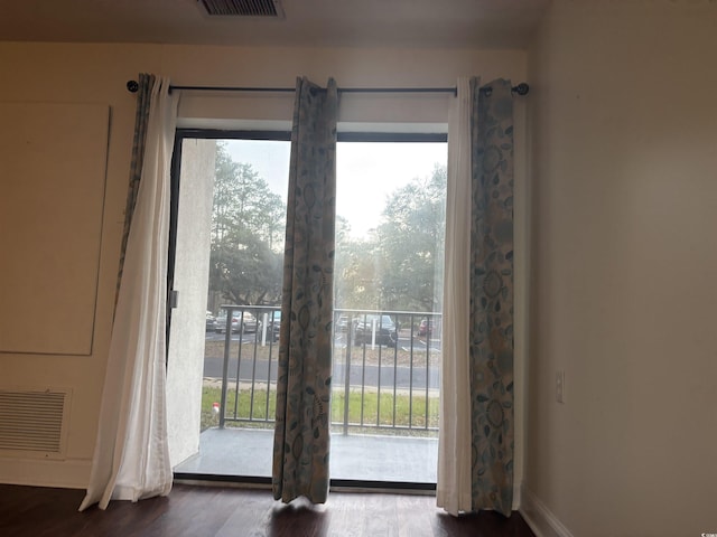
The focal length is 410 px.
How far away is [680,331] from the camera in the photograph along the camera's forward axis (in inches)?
41.4

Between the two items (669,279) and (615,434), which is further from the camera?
(615,434)

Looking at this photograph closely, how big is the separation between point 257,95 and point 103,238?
1214mm

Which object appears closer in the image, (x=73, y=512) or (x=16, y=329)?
(x=73, y=512)

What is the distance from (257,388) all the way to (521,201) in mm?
1893

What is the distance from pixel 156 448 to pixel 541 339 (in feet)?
6.69

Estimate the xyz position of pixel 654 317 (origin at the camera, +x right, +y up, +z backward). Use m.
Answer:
(0.84, -0.14, -1.16)

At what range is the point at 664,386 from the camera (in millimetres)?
1103

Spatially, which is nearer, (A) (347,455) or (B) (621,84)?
(B) (621,84)

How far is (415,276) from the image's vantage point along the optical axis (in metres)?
2.38

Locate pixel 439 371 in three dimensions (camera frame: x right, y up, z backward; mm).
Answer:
(434, -554, -2170)

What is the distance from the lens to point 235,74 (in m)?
2.38

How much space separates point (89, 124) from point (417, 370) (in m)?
2.41

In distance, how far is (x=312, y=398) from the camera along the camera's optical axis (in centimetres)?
211

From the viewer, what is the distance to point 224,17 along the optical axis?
213 cm

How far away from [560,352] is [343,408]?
1228 mm

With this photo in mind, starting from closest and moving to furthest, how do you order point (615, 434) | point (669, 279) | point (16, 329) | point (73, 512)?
1. point (669, 279)
2. point (615, 434)
3. point (73, 512)
4. point (16, 329)

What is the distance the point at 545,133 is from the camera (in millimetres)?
2014

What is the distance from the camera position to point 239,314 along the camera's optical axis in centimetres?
249

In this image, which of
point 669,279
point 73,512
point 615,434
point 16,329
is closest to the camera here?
point 669,279

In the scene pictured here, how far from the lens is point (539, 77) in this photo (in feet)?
6.93

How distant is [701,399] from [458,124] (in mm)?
1645

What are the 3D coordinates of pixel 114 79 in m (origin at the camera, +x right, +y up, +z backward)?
(-1.45, 1.13, -2.42)
